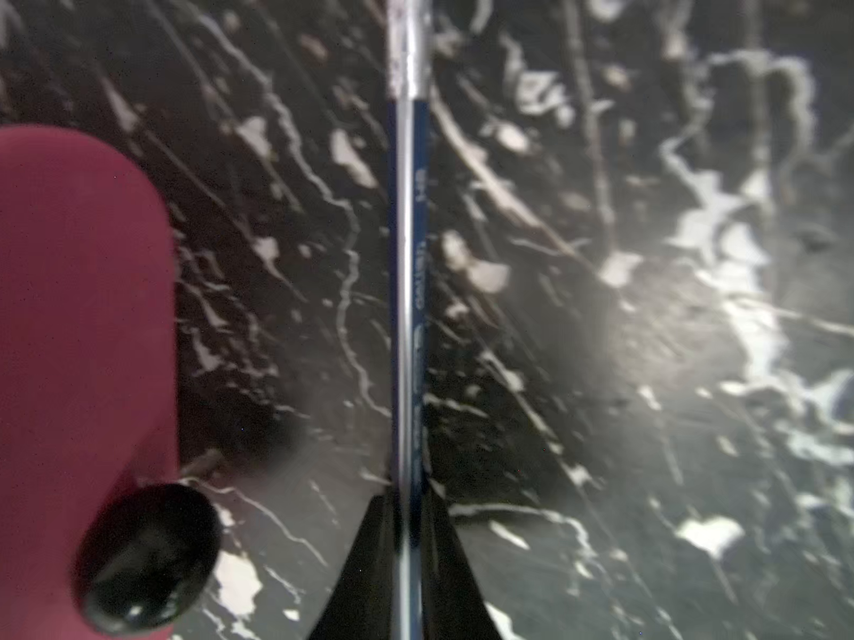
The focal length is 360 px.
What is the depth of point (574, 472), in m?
0.07
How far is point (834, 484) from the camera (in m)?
0.06
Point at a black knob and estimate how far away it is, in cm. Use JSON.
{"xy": [149, 550], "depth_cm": 7.8}
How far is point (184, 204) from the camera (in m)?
0.07
